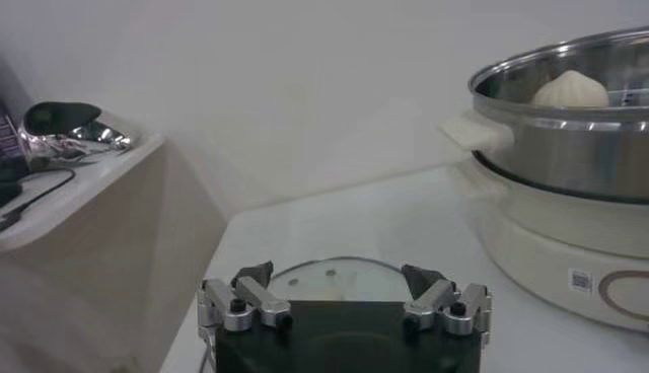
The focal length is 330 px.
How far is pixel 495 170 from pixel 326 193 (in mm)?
404

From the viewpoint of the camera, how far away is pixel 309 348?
130mm

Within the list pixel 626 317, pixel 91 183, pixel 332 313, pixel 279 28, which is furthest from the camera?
pixel 279 28

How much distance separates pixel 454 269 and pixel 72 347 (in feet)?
3.576

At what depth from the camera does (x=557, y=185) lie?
0.910 ft

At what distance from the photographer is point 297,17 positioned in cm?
56.1

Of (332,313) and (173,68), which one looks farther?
(173,68)

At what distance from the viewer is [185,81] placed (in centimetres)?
61.4

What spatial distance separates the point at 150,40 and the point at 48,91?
0.236 metres

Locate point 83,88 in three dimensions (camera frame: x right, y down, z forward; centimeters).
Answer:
(-45.7, -18.7, 62.3)

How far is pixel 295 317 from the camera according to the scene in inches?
6.06

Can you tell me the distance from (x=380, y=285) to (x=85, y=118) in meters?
0.573

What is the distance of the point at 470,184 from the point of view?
0.355m

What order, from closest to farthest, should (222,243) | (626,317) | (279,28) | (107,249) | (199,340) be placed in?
(626,317) < (199,340) < (279,28) < (222,243) < (107,249)

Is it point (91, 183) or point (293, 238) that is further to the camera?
point (293, 238)

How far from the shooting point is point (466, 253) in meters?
0.449

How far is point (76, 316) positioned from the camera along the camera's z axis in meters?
0.889

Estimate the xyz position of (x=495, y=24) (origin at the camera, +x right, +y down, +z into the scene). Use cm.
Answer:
(28.4, -27.3, 55.5)

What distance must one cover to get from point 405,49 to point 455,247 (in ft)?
1.138

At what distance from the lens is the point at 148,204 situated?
2.394ft

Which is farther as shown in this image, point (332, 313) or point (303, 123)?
point (303, 123)

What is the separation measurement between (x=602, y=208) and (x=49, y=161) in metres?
0.789

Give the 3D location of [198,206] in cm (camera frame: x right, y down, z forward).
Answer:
(-28.0, 4.0, 73.1)
